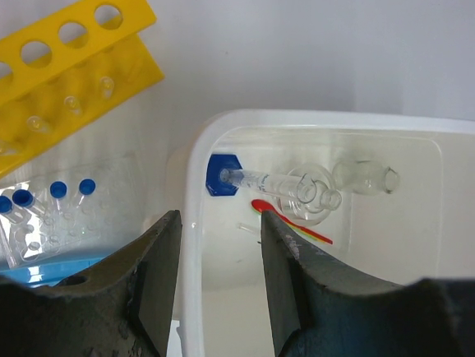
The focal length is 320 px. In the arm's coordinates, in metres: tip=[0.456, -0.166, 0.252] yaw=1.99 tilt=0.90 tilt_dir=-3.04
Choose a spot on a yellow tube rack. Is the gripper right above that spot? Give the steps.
Yellow tube rack: at (17, 112)
Spot straight below the gripper: (186, 202)
Offset right in the picture ~ -0.124 m
Offset up in the picture ~ 0.076 m
Picture right, in the arm's axes = (cos(yaw), sin(yaw)) = (cos(1.99), sin(1.99)) = (-0.407, 0.913)
Picture up, in the arm's axes = (-sin(yaw), cos(yaw)) = (-0.913, -0.407)
Move = offset right * picture right + offset up * picture up = -0.124 * (-0.407, 0.913) + 0.076 * (-0.913, -0.407) = (-0.019, -0.144) m
Goal = tip + move = (0.456, -0.166) + (-0.019, -0.144) = (0.437, -0.310) m
Distance to move = sqrt((-0.019)**2 + (-0.144)**2) = 0.145 m
Lined up (within 0.02 m)? 0.145 >= 0.02, so no
